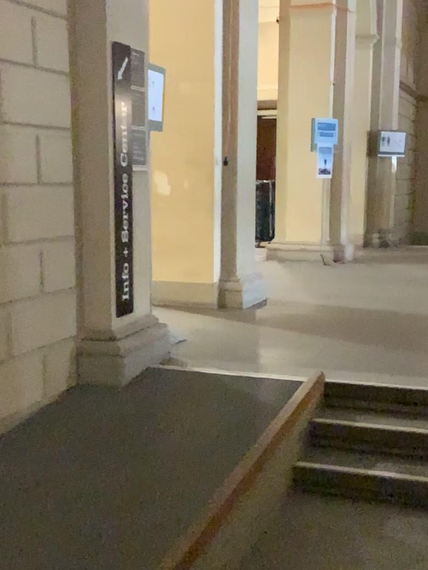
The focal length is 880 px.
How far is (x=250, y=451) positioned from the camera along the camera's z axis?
3700 millimetres

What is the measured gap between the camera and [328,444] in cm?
455

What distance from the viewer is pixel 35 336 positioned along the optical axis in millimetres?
4446

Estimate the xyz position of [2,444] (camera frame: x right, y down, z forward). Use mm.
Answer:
(-974, 732, 4004)

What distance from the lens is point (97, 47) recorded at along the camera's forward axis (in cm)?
494

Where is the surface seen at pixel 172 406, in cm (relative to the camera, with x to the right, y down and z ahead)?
(-21, 62, 447)

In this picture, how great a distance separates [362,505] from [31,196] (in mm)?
2186

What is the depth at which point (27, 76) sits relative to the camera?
4.30 meters

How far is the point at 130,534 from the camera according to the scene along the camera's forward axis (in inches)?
124

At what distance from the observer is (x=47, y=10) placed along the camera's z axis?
4477 mm

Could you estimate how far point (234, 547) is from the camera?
340 centimetres

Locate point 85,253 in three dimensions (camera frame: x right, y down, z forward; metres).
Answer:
(-0.72, -0.17, 4.90)

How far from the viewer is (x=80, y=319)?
16.1ft
